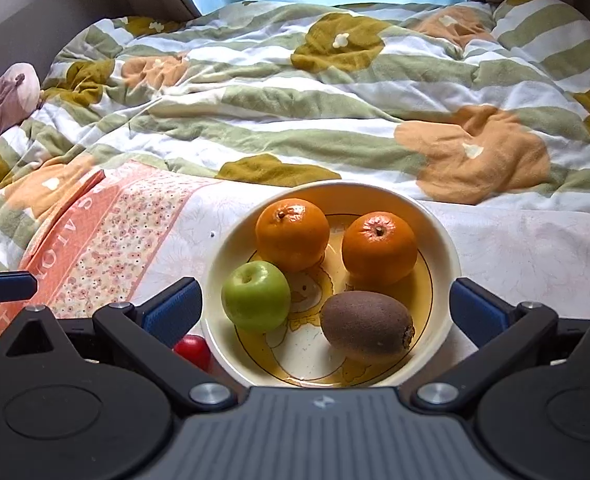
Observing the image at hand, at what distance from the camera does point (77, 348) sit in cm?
8.2

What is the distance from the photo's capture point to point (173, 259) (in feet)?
1.270

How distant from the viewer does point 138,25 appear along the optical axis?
1300 mm

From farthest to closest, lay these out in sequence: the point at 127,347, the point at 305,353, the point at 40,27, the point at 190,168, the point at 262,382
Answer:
the point at 40,27, the point at 190,168, the point at 305,353, the point at 262,382, the point at 127,347

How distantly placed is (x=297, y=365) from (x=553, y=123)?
2.077 ft

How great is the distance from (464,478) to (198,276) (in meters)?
0.345

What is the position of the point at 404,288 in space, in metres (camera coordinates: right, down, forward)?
(0.086, 0.040, 0.300)

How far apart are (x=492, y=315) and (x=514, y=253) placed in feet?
0.777

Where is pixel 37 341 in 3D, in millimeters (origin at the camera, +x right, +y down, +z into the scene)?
(-62, 27, 76)

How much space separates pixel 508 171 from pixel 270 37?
2.594ft

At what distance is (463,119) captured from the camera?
67.4 cm

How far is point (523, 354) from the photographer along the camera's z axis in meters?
0.070

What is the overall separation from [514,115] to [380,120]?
0.874 ft

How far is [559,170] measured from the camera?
54.3cm

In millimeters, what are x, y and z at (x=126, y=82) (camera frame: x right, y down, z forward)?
(-527, -463, 1036)

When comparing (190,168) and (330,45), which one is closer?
(190,168)

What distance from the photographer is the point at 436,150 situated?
623mm

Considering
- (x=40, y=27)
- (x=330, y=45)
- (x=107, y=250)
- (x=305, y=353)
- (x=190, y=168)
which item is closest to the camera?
(x=305, y=353)

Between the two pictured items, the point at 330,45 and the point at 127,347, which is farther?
the point at 330,45

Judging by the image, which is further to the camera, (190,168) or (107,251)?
(190,168)

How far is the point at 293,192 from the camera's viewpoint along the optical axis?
1.169ft

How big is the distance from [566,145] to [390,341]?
1.868ft

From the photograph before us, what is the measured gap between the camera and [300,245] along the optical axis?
30.6 cm
